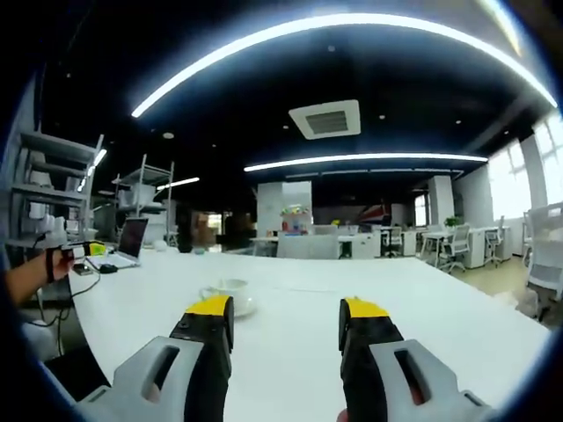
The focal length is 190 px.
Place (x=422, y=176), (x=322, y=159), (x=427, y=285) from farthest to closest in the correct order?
(x=422, y=176) → (x=322, y=159) → (x=427, y=285)

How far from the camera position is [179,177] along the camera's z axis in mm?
5010

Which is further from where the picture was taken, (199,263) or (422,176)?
(422,176)

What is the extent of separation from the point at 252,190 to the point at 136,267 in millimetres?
5033

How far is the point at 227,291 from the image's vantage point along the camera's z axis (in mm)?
365

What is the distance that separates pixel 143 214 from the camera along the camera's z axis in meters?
2.128

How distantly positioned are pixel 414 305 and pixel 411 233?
539.9cm

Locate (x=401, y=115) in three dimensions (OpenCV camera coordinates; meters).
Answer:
(1.851, -1.551, 2.253)

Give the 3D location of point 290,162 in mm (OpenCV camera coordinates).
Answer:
(119, -1188, 4283)

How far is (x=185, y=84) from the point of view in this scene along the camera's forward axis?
170.1 centimetres

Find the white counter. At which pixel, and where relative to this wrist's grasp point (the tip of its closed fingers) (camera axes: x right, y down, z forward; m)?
(290, 309), offset (0.001, 0.190, 0.300)

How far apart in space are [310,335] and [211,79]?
2.533m

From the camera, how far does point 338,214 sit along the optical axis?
209.19 inches

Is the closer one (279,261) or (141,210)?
(279,261)

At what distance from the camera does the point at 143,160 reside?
201.5cm

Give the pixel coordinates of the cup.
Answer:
[230, 288]

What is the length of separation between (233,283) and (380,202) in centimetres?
552.5

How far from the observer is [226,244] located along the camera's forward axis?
5370 millimetres

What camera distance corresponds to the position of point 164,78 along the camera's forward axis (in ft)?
4.681
